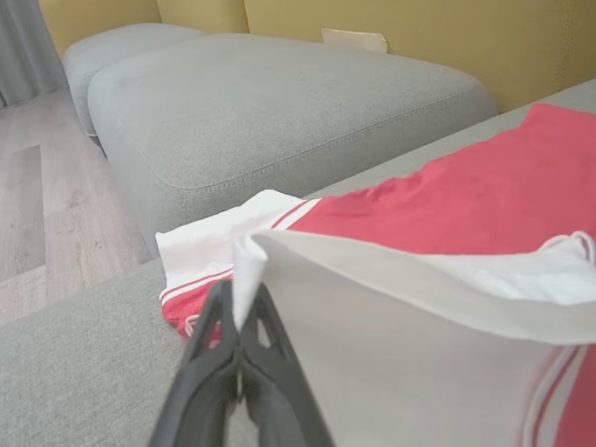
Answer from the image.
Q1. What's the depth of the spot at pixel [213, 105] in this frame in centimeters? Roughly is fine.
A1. I'd say 71 centimetres.

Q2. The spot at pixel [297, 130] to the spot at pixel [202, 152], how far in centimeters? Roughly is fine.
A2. Approximately 13 centimetres.

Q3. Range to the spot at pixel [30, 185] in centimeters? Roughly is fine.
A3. The depth is 154 centimetres.

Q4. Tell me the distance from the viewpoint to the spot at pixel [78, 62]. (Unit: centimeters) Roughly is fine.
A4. The depth is 169 centimetres.

